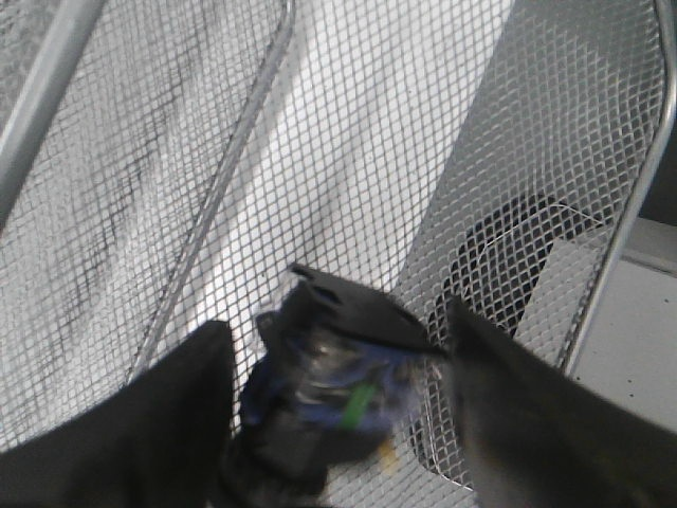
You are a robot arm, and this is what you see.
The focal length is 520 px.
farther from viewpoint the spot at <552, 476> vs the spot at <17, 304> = spot at <17, 304>
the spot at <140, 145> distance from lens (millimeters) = 244
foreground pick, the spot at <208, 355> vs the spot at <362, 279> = spot at <208, 355>
